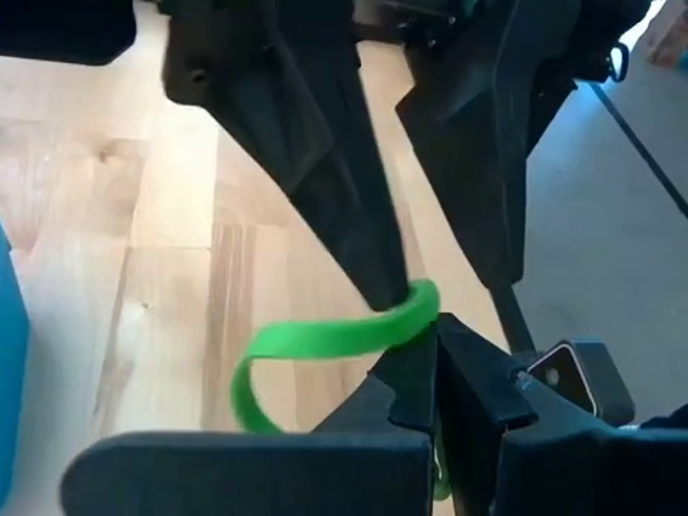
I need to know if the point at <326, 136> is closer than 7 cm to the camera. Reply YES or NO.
NO
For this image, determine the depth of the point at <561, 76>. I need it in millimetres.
565 mm
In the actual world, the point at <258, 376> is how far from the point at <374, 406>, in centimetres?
19.9 cm
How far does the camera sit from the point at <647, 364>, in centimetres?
133.0 cm
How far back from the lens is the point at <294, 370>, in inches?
10.1 in
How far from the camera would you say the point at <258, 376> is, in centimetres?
25.2 cm
